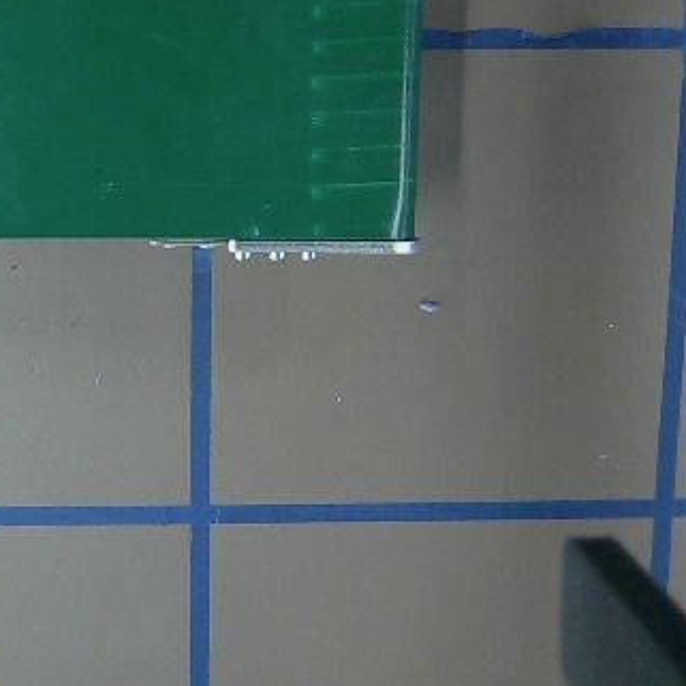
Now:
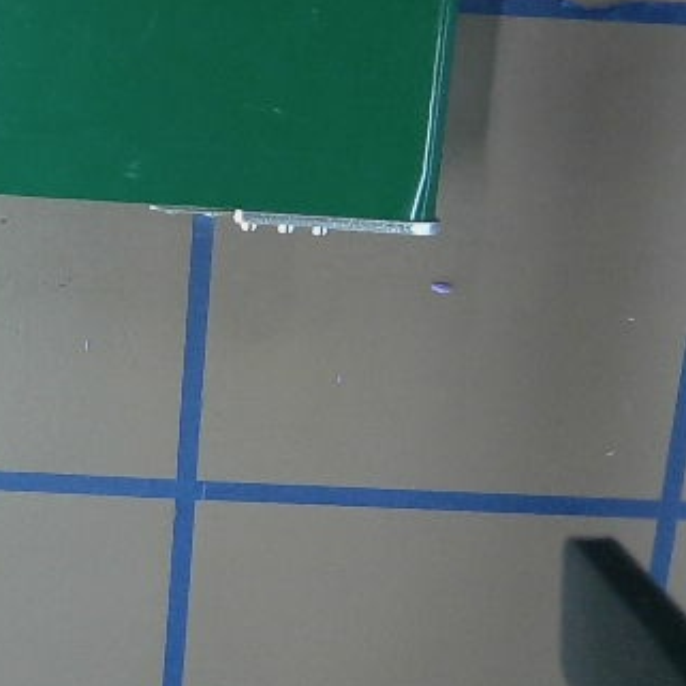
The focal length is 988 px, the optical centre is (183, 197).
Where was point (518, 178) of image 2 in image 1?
[493, 199]
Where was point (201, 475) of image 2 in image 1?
[214, 500]
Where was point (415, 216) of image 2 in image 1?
[396, 236]
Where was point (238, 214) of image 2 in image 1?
[231, 244]
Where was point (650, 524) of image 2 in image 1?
[647, 523]
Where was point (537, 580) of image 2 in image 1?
[543, 584]
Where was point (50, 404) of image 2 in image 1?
[66, 440]
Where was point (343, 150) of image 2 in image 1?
[324, 181]
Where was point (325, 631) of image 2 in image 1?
[343, 646]
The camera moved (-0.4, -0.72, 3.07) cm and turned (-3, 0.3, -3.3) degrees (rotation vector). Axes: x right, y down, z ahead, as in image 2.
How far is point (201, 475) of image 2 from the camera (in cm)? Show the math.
In image 1: (214, 500)
Lens distortion: small
With the camera's turn undone = (214, 500) rotated by (3, -0.3, 3.3) degrees = (193, 445)
Shift in y = 445 − 475 = -30 px
Pixels from centre = 445 − 197 = 248 px
Depth = (focal length × move down − pixels from centre × move ahead) ÷ shift = (988 × (-0.72) − 248 × 3.07) ÷ (-30) = (-711.36 − 761.36) ÷ (-30) = -1472.72 ÷ (-30) = 49.1 cm
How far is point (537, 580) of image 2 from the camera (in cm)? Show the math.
In image 1: (543, 584)
Lens distortion: small
With the camera's turn undone = (543, 584) rotated by (3, -0.3, 3.3) degrees = (509, 544)
Shift in y = 544 − 580 = -36 px
Pixels from centre = 544 − 197 = 347 px
Depth = (focal length × move down − pixels from centre × move ahead) ÷ shift = (988 × (-0.72) − 347 × 3.07) ÷ (-36) = (-711.36 − 1065.29) ÷ (-36) = -1776.65 ÷ (-36) = 49.4 cm
